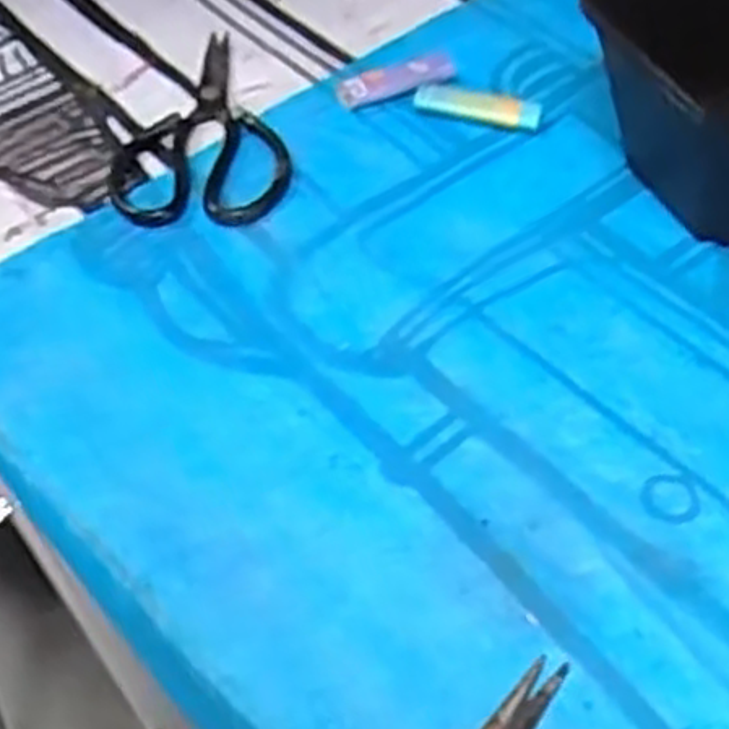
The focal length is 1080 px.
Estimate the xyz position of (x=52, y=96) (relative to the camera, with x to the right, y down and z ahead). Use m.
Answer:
(-0.222, -0.187, 0.842)

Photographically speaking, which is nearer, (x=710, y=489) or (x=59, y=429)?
(x=710, y=489)

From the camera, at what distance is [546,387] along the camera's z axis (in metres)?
0.59

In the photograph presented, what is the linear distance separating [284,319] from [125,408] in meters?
0.10

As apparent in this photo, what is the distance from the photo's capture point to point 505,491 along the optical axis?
54.0 cm

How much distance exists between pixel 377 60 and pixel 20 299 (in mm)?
311

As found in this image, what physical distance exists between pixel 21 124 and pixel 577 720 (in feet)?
1.93

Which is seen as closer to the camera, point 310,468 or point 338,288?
point 310,468

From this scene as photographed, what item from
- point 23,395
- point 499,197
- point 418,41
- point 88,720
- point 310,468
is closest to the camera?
point 310,468

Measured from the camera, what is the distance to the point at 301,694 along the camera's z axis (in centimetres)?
47.4

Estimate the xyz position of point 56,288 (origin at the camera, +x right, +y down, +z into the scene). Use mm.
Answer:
(-185, -42, 688)

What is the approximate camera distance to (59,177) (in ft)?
2.50

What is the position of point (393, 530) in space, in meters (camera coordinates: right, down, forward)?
(0.015, 0.082, 0.527)

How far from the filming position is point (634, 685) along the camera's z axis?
465mm

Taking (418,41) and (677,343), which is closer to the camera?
(677,343)

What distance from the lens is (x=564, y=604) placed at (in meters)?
0.49

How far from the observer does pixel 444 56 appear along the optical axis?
82.5cm

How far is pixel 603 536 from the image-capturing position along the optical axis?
20.42 inches

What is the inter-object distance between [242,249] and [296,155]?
3.72 inches

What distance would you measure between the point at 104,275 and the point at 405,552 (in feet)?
0.94

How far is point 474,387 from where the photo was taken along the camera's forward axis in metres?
0.60

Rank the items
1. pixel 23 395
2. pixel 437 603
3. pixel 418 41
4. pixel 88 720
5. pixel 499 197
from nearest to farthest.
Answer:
pixel 437 603 < pixel 23 395 < pixel 499 197 < pixel 418 41 < pixel 88 720

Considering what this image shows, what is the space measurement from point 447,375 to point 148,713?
0.83 meters
